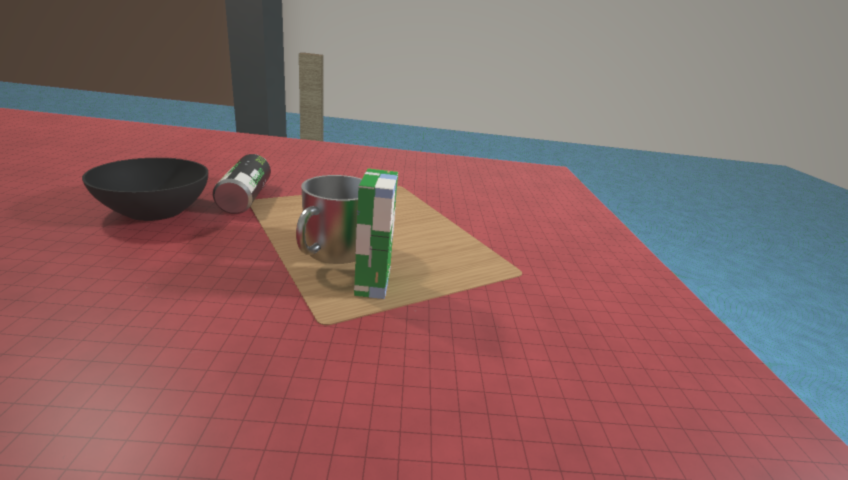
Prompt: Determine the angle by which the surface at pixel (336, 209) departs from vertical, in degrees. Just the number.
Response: 1

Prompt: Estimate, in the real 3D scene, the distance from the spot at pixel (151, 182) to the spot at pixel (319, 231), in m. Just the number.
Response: 0.317

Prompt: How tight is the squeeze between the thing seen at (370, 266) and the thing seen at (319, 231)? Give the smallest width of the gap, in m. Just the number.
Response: 0.017

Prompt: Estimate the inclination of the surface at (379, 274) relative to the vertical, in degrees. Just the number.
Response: 0

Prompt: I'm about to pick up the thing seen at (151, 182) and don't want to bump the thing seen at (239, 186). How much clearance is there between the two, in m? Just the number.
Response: 0.011

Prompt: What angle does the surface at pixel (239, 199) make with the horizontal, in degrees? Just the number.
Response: 90

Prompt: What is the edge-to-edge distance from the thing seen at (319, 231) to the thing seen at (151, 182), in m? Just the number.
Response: 0.157

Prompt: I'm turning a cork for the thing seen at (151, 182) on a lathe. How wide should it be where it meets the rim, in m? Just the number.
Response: 0.139

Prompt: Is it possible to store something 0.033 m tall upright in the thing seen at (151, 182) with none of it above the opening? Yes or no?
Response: yes

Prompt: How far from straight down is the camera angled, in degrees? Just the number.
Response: 64

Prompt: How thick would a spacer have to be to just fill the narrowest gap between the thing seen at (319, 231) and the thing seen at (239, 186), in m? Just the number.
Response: 0.116

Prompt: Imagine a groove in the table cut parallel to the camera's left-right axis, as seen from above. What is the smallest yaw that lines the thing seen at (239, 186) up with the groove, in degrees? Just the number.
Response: 84

